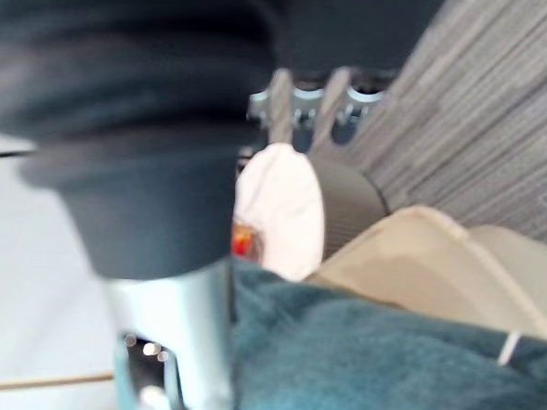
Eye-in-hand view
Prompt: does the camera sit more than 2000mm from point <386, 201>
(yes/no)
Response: no

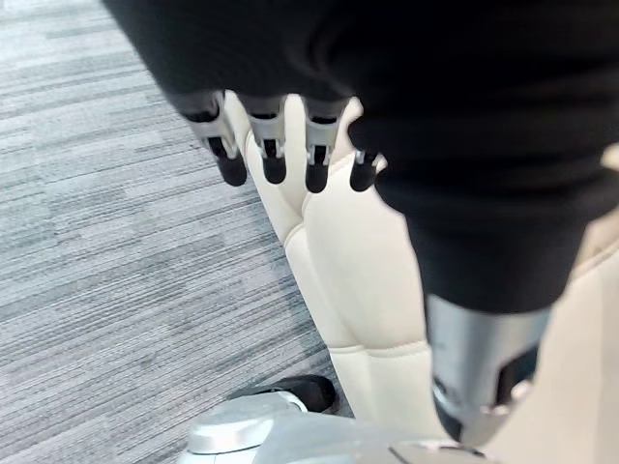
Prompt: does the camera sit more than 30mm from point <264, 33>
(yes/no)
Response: yes

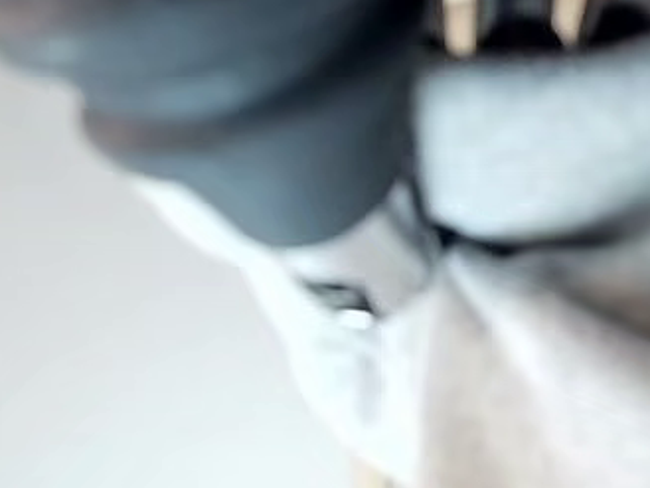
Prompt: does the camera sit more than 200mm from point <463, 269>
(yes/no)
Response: no

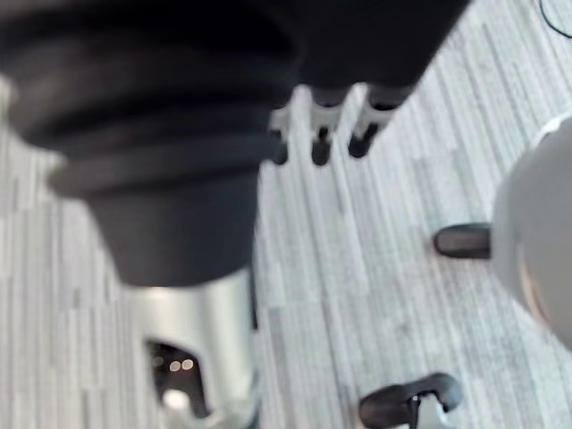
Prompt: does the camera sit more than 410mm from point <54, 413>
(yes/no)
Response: yes

